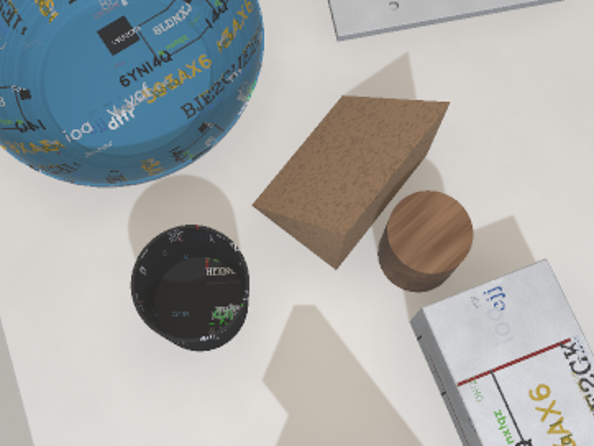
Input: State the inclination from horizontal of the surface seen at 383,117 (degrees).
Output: 54°
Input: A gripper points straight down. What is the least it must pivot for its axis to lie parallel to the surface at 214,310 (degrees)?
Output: 90°
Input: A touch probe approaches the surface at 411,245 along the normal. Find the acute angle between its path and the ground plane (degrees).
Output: 90°
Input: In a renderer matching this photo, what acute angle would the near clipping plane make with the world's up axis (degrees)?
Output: 76°
